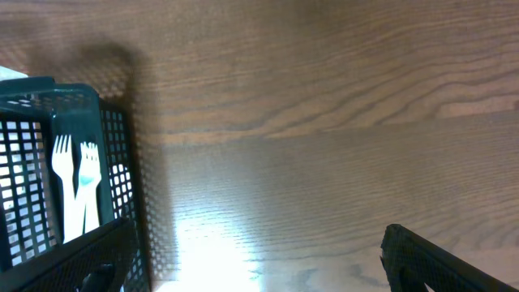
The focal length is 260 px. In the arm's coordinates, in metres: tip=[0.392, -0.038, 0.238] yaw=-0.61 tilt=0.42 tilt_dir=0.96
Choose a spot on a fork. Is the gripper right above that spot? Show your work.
Fork: pixel (62, 152)
Spot straight below the gripper: (257, 169)
Gap right in the image: about -0.252 m
Gap up in the image: about 0.020 m
Image right, in the arm's axes = (cos(yaw), sin(yaw)) = (cos(-0.61), sin(-0.61)) = (0.820, -0.573)
Image up, in the arm's axes = (-sin(yaw), cos(yaw)) = (0.573, 0.820)
Move = gap right * image right + gap up * image up = -0.252 * (0.820, -0.573) + 0.020 * (0.573, 0.820) = (-0.195, 0.161) m
Target = tip + move = (0.392, -0.038) + (-0.195, 0.161) = (0.197, 0.123) m
Distance to move = sqrt((-0.195)^2 + 0.161^2) = 0.253 m
Lined up (within 0.02 m)? 0.253 >= 0.02, so no
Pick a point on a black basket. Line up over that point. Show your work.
Black basket: pixel (49, 109)
Spot straight below the gripper: (257, 169)
Gap right in the image: about -0.256 m
Gap up in the image: about 0.073 m
Image right, in the arm's axes = (cos(yaw), sin(yaw)) = (cos(-0.61), sin(-0.61)) = (0.820, -0.573)
Image up, in the arm's axes = (-sin(yaw), cos(yaw)) = (0.573, 0.820)
Move = gap right * image right + gap up * image up = -0.256 * (0.820, -0.573) + 0.073 * (0.573, 0.820) = (-0.168, 0.207) m
Target = tip + move = (0.392, -0.038) + (-0.168, 0.207) = (0.224, 0.169) m
Distance to move = sqrt((-0.168)^2 + 0.207^2) = 0.267 m
Lined up to begin with (within 0.02 m)? 0.267 >= 0.02, so no
